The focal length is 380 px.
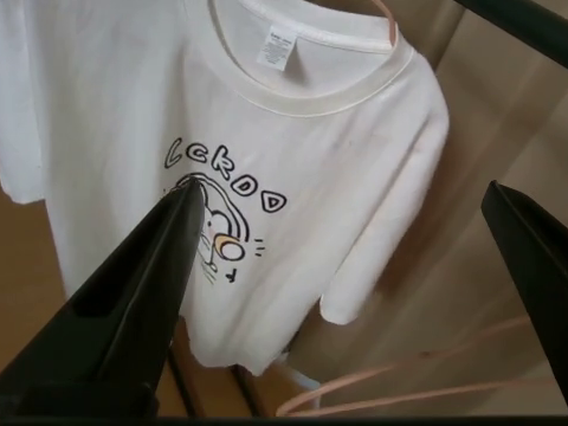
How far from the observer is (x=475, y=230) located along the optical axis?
619 mm

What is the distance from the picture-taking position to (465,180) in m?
0.627

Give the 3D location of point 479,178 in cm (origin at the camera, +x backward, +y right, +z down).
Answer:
(-60.0, 32.5, -5.8)

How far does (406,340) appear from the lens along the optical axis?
845 mm

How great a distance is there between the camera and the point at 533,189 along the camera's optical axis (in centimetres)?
52.4

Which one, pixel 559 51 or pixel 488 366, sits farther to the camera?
pixel 488 366

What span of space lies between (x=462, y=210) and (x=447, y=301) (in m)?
0.197

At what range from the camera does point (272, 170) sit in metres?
0.491

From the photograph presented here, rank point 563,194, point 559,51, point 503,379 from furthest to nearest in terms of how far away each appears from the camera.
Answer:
point 503,379
point 563,194
point 559,51

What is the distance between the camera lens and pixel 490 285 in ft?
2.130

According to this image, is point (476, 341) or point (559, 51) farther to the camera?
point (476, 341)

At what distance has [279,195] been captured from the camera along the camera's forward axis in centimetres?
51.0

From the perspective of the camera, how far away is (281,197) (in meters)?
0.511

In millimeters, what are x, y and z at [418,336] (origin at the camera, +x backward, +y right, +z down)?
(-820, 301, 276)

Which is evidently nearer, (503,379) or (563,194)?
(563,194)

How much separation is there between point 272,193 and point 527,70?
393 millimetres

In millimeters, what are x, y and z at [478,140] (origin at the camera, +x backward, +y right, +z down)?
(-587, 316, -118)

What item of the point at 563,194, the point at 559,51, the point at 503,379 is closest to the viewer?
the point at 559,51

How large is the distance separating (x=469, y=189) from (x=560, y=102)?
0.196 meters

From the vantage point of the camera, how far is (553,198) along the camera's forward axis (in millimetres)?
509

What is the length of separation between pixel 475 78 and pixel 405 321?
51.8 centimetres

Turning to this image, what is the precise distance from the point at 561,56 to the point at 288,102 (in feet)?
0.874

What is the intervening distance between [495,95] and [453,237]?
0.253 metres
